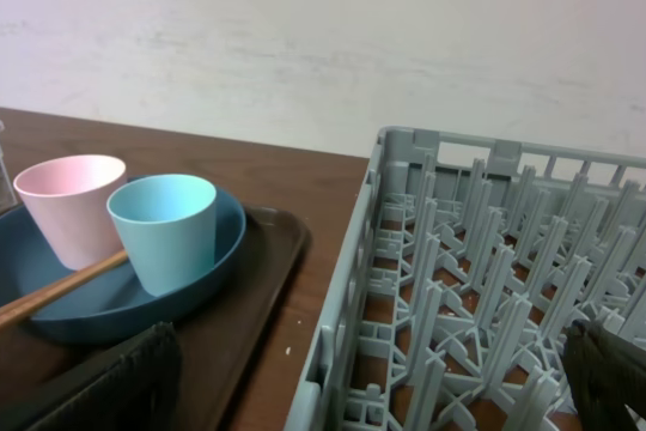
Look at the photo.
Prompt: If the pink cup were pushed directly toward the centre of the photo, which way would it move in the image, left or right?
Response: Right.

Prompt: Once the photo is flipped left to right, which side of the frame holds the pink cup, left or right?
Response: Right.

